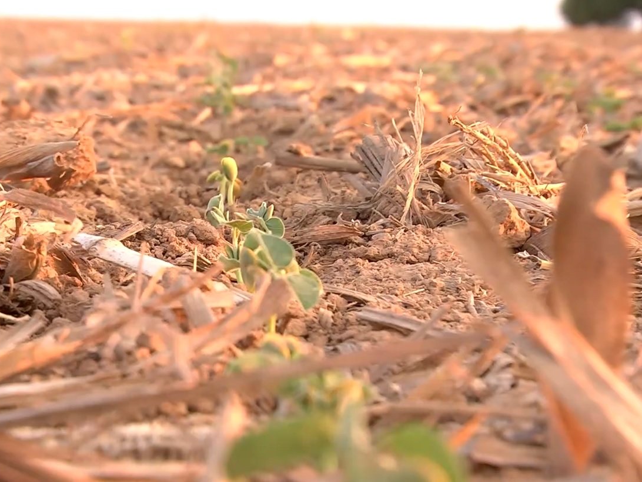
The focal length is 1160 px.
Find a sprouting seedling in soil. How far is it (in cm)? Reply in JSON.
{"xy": [257, 242], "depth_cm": 57.3}
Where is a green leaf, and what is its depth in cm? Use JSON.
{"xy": [285, 445], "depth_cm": 38.2}
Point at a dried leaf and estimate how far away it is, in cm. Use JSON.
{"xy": [592, 271], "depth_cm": 44.2}
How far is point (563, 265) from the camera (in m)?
0.448
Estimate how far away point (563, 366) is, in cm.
40.9
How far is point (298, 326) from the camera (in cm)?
58.4
